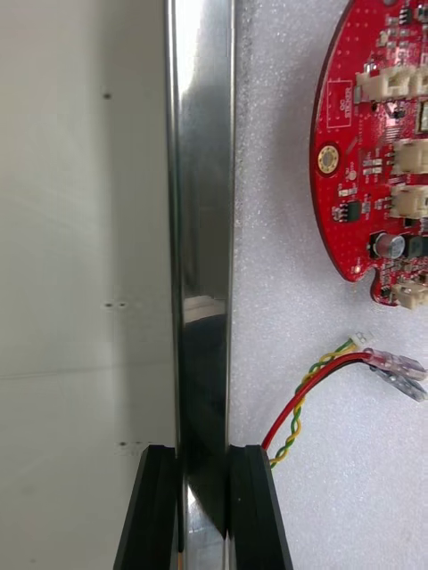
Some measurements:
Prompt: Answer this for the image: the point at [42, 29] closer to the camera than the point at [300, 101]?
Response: yes

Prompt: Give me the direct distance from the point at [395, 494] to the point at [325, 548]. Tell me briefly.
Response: Best guess: 4.9 centimetres.

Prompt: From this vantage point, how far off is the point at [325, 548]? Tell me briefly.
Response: Around 19.1 centimetres.

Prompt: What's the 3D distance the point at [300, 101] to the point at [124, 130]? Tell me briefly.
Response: About 5.8 centimetres apart.

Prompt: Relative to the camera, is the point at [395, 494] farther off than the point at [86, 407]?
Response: yes

